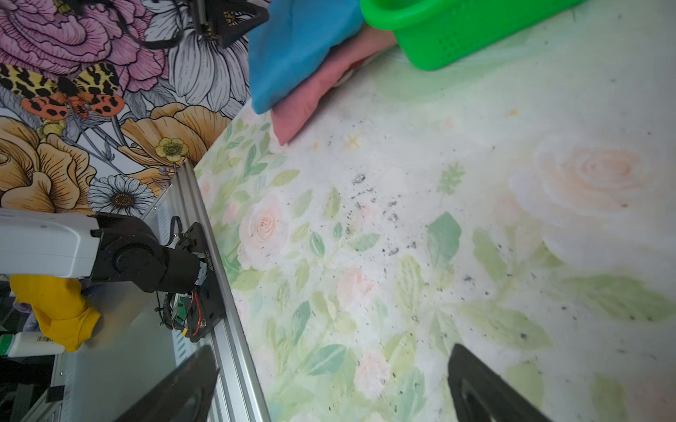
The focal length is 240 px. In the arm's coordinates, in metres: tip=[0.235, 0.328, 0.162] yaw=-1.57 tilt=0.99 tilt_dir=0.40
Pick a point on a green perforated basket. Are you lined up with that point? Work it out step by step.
Green perforated basket: at (442, 30)
Spot straight below the gripper: (414, 343)
Error right in the image: about 0.080 m
Error up in the image: about 0.272 m
Image right, in the arm's axes = (cos(yaw), sin(yaw)) = (cos(-1.57), sin(-1.57)) = (0.001, -1.000)
Image up, in the arm's axes = (-sin(yaw), cos(yaw)) = (1.000, 0.001)
Move = error right * image right + error up * image up = 0.080 * (0.001, -1.000) + 0.272 * (1.000, 0.001) = (0.272, -0.080) m
New position = tip + move = (0.235, 0.328) + (0.272, -0.080) = (0.507, 0.248) m
Length of the move = sqrt(0.272^2 + (-0.080)^2) = 0.284 m
Lined up (within 0.02 m)? 0.284 >= 0.02, so no
